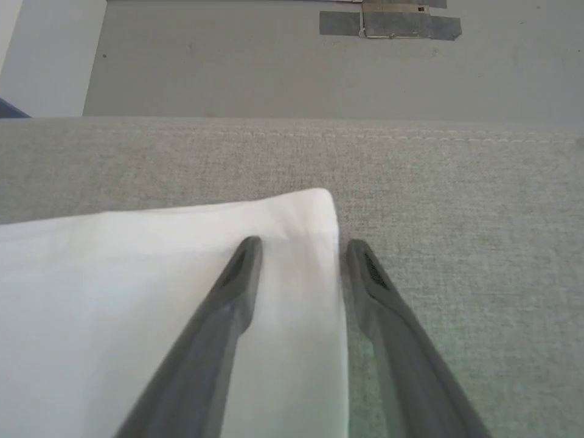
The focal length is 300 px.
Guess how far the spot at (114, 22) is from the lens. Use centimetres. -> 54.0 cm, roughly.
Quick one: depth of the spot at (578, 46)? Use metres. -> 0.517 m from the camera.
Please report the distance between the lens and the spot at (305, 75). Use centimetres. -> That's 51.2 cm.
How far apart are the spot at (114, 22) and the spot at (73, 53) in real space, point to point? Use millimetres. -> Just about 111 mm.
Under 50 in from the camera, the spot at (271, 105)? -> yes
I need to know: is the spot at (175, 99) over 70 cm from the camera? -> no
